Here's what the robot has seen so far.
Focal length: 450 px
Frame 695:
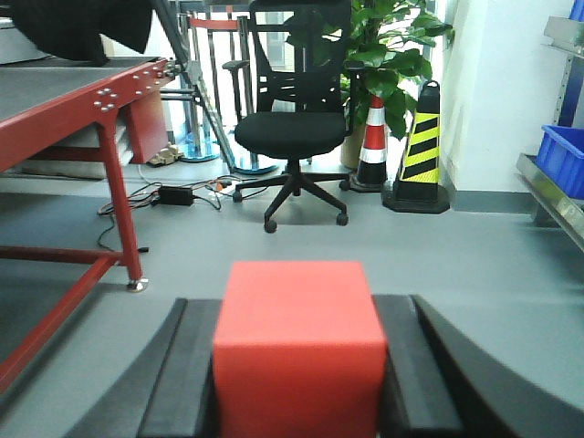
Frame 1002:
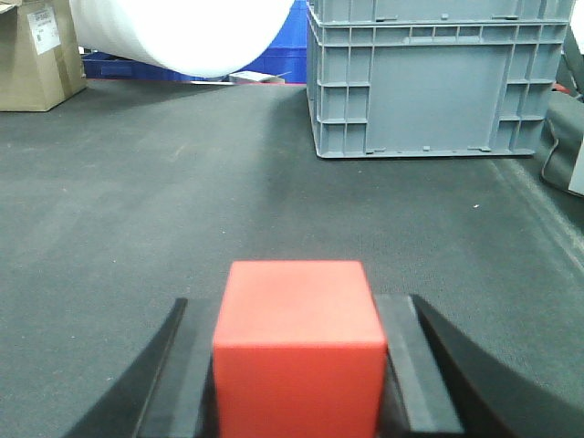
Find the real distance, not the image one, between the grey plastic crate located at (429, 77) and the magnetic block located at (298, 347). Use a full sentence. The actual distance between the grey plastic crate located at (429, 77) and the magnetic block located at (298, 347) is close to 0.78 m.
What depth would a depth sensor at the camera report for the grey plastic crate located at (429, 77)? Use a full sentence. The grey plastic crate located at (429, 77) is at a depth of 0.79 m.
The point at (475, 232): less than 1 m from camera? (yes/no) yes
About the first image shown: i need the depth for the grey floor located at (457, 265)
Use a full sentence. The grey floor located at (457, 265) is at a depth of 1.86 m.
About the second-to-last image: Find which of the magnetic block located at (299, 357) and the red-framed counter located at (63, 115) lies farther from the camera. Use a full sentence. Of the magnetic block located at (299, 357) and the red-framed counter located at (63, 115), the more distant from the viewpoint is the red-framed counter.
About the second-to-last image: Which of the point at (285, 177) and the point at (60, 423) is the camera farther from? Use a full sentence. Seen from the camera, of the point at (285, 177) and the point at (60, 423) the further one is the point at (285, 177).
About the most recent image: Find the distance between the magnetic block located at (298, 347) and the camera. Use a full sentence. The magnetic block located at (298, 347) lies at roughly 0.09 m from the camera.
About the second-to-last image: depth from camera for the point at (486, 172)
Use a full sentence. The camera is separated from the point at (486, 172) by 2.18 m.
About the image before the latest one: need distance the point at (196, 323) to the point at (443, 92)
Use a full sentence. Going straight from the point at (196, 323) to the point at (443, 92) covers 2.65 m.
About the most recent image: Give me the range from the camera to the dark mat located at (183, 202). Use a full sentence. Measured from the camera, the dark mat located at (183, 202) is 0.71 m away.
